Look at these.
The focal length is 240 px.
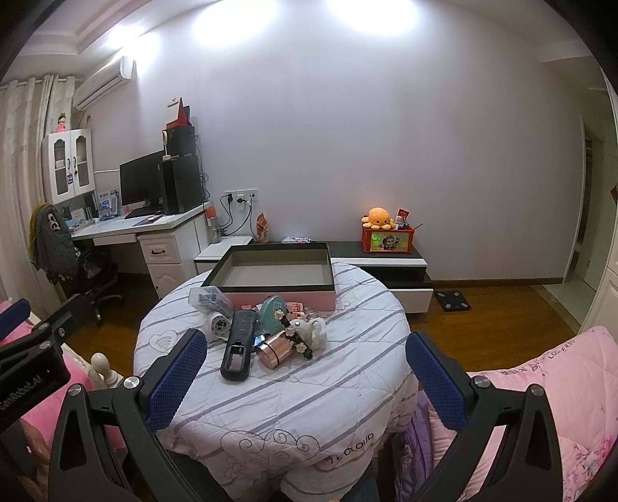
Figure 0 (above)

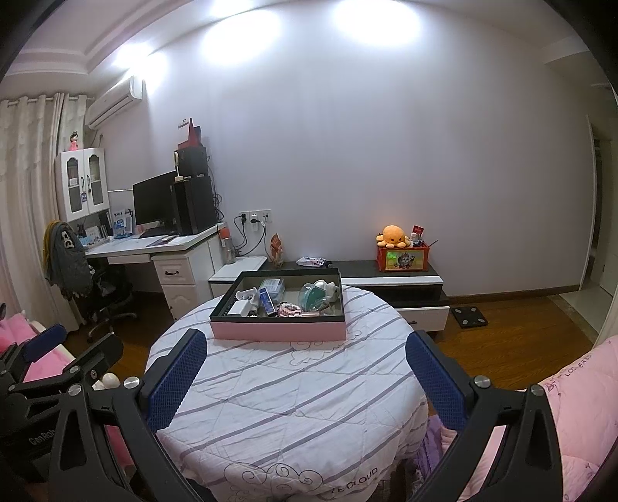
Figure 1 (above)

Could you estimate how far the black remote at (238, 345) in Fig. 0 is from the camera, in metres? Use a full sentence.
The black remote at (238, 345) in Fig. 0 appears at a camera distance of 0.36 metres.
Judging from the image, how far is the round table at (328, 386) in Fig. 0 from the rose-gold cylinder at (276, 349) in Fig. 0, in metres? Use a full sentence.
The distance from the round table at (328, 386) in Fig. 0 to the rose-gold cylinder at (276, 349) in Fig. 0 is 0.10 metres.
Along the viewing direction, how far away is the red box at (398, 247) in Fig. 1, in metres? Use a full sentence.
Looking through the camera, the red box at (398, 247) in Fig. 1 is about 1.37 metres away.
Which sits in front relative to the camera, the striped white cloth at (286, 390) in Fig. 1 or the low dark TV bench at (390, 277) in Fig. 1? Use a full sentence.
Weighing the striped white cloth at (286, 390) in Fig. 1 against the low dark TV bench at (390, 277) in Fig. 1 for camera distance, the nearer is the striped white cloth.
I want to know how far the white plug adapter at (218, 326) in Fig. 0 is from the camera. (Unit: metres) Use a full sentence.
From the lens, the white plug adapter at (218, 326) in Fig. 0 is about 0.40 metres away.
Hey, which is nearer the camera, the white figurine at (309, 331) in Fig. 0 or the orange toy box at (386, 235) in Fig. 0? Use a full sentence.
Depth-wise, of the white figurine at (309, 331) in Fig. 0 and the orange toy box at (386, 235) in Fig. 0, the nearer is the white figurine.
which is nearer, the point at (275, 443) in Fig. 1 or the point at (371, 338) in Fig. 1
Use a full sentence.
Checking the point at (275, 443) in Fig. 1 against the point at (371, 338) in Fig. 1, the one with less depth is the point at (275, 443) in Fig. 1.
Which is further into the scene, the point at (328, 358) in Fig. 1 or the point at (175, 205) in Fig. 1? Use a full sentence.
When the point at (328, 358) in Fig. 1 and the point at (175, 205) in Fig. 1 are compared by camera distance, the farther is the point at (175, 205) in Fig. 1.
